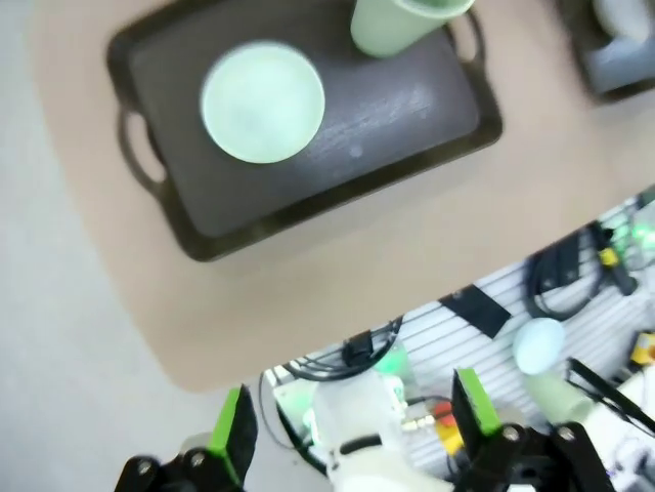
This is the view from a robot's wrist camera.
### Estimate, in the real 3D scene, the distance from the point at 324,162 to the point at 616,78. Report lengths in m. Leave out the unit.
0.484

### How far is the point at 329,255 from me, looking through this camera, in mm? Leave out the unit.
434

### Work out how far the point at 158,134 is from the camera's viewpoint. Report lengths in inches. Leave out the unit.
14.1

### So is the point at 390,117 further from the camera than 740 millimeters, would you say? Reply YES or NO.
NO

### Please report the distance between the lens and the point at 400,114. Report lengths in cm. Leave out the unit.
39.4

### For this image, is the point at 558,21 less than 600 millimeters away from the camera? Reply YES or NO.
YES

